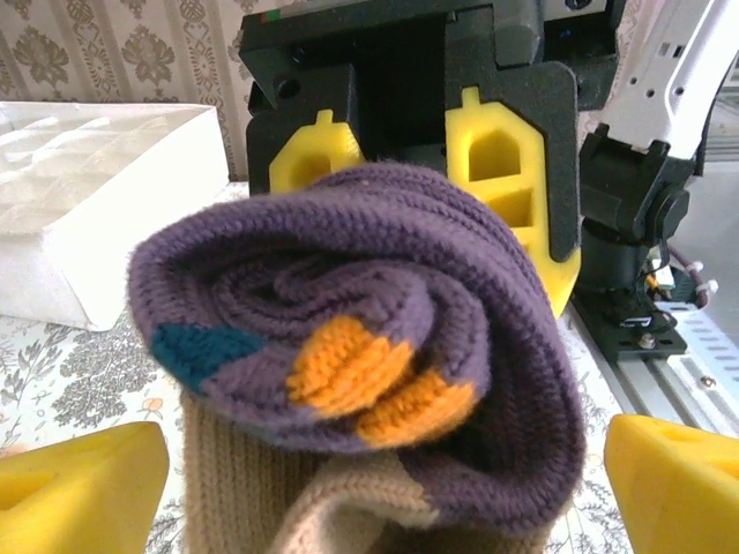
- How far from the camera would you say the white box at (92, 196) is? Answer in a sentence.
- I'd estimate 0.373 meters.
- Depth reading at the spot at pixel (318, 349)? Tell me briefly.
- Roughly 0.042 meters from the viewpoint.
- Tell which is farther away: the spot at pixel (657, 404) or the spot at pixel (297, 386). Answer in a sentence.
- The spot at pixel (657, 404) is further.
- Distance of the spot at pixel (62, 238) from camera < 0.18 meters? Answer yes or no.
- No
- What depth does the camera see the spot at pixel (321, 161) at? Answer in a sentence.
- I'd say 0.102 meters.
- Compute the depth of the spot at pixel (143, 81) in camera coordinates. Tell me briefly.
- Close to 0.609 meters.
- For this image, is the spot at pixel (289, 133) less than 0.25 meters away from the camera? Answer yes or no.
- Yes
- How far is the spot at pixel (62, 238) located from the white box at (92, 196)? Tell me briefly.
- Approximately 0.048 meters.
